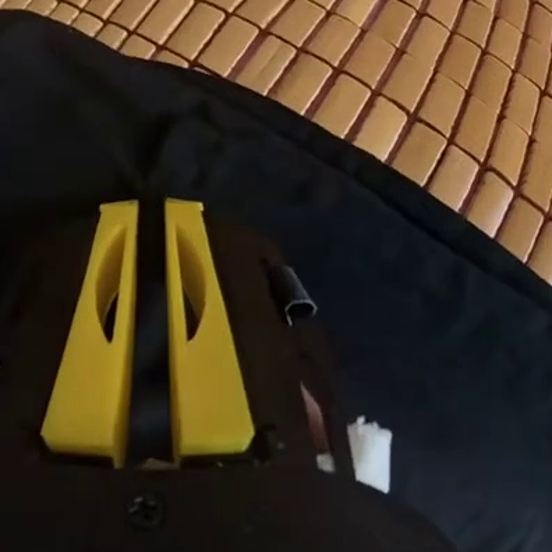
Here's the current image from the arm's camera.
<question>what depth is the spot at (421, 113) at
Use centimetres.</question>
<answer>Somewhere near 20.4 centimetres.</answer>
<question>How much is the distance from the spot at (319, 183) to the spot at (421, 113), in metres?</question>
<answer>About 0.079 metres, straight-line.</answer>
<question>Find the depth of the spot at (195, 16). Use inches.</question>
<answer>7.9 inches or so.</answer>
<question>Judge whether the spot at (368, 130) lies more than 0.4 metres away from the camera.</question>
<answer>No</answer>
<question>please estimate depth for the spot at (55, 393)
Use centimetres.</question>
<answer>Depth: 6.1 centimetres.</answer>
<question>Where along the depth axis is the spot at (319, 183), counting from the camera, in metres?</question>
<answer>Around 0.183 metres.</answer>
